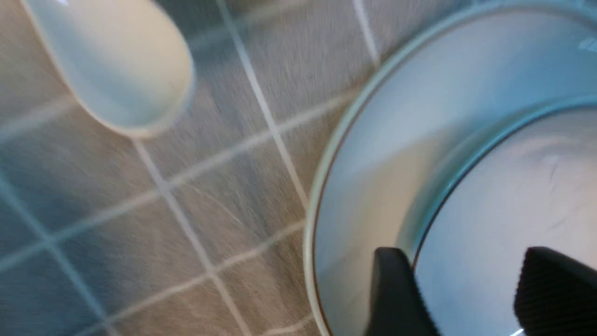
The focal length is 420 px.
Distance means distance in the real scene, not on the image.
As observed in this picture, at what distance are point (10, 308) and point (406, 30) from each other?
7.59 inches

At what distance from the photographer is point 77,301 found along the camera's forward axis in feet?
0.557

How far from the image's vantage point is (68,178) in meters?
0.157

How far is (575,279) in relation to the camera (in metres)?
0.098

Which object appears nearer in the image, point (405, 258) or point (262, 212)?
point (405, 258)

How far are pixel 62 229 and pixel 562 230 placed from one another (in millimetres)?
227

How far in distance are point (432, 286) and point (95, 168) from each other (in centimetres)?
15.5

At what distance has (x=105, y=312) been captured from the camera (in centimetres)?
17.4

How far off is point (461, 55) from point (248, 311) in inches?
5.61

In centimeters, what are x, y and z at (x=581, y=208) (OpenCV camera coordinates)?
(14.0, 1.8, 21.0)

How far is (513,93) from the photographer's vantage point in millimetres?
185

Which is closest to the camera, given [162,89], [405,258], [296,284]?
[405,258]

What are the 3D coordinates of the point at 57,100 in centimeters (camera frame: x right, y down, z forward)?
(-8.5, -2.6, 14.9)

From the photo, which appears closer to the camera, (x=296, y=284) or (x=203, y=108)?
(x=203, y=108)

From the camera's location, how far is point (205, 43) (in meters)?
0.155

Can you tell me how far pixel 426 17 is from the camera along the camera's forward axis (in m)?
0.174

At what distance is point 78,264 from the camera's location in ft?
0.545

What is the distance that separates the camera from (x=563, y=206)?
208 mm

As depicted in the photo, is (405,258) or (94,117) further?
(94,117)

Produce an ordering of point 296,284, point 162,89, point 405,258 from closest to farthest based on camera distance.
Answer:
point 405,258 < point 162,89 < point 296,284

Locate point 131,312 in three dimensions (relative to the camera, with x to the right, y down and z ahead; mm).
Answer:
(-70, 58, 176)

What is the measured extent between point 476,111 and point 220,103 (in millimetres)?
109

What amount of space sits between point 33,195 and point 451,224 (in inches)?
6.83
